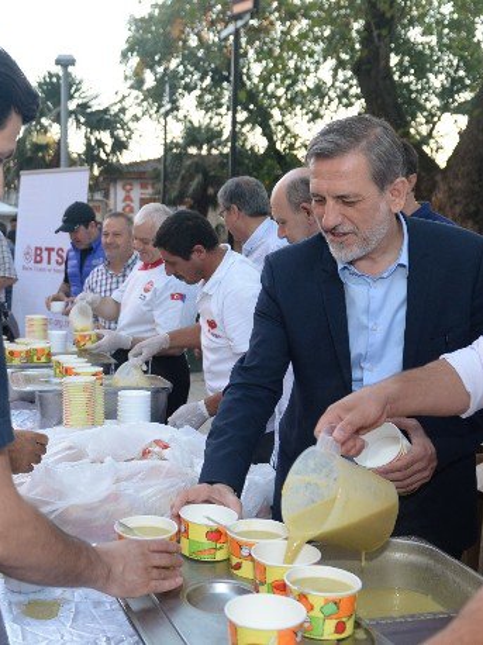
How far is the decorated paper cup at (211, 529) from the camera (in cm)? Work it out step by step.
Edge pixels: (179, 520), (238, 520)
Real size ≈ 12.8 cm
Size in pixels = 238 - 179 = 59 px
Focal length ≈ 880 px
Distance = focal length · real size / size in pixels = 880 · 12.8 / 59 = 190.9 cm
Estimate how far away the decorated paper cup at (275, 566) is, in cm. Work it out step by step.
Edge pixels: (251, 556), (321, 556)
Real size ≈ 13.1 cm
Size in pixels = 321 - 251 = 70 px
Distance = focal length · real size / size in pixels = 880 · 13.1 / 70 = 164.7 cm
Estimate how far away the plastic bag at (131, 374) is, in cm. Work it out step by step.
Edge pixels: (112, 382), (149, 382)
Real size ≈ 16.9 cm
Size in pixels = 149 - 112 = 37 px
Distance = focal length · real size / size in pixels = 880 · 16.9 / 37 = 401.9 cm
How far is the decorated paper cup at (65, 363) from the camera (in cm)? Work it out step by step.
Edge pixels: (52, 367), (87, 362)
Real size ≈ 16.8 cm
Size in pixels = √((87 - 52)² + (367 - 362)²) = 35 px
Distance = focal length · real size / size in pixels = 880 · 16.8 / 35 = 422.4 cm
